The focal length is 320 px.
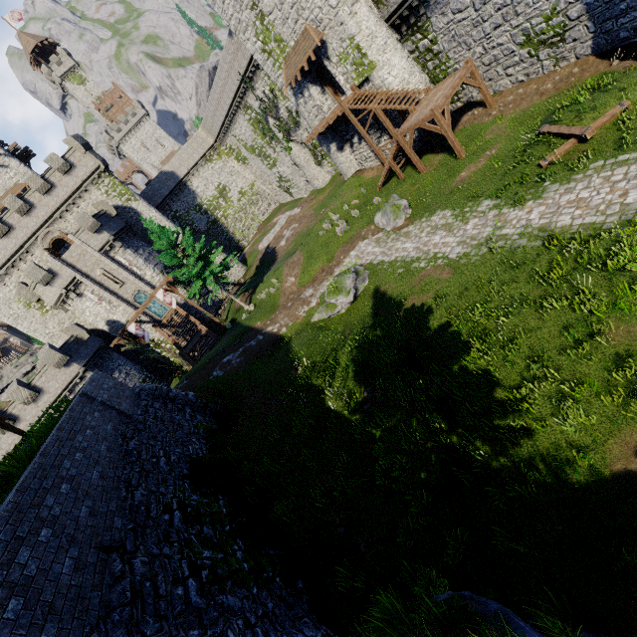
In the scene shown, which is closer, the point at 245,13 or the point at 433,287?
the point at 433,287

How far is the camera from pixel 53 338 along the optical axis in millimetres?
35969

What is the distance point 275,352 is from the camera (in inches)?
774

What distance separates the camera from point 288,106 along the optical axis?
108 ft

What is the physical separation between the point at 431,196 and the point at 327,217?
11390 mm

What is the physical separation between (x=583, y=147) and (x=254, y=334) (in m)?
20.5

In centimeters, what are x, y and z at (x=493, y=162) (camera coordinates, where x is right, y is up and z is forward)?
(886, 790, 1616)

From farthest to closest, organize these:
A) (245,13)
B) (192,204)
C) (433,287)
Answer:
(192,204) > (245,13) > (433,287)

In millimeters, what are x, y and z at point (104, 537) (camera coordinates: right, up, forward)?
(-4525, -4630, 6719)

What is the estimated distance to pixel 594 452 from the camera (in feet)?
21.3

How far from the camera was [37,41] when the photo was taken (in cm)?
6556

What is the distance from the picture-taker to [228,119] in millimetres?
41656

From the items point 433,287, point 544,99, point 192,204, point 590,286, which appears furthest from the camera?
point 192,204

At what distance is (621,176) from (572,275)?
4057mm

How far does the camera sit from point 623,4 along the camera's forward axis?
12.7 meters

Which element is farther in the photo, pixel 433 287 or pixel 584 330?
pixel 433 287

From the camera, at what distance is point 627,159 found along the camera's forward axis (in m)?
10.5

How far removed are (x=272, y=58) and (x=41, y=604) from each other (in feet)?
106

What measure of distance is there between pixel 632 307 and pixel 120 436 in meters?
15.2

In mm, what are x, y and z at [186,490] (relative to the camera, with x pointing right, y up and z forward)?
(-4037, -5256, 9750)

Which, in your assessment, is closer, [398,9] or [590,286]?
[590,286]

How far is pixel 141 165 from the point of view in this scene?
75062mm

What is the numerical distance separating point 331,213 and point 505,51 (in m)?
14.5
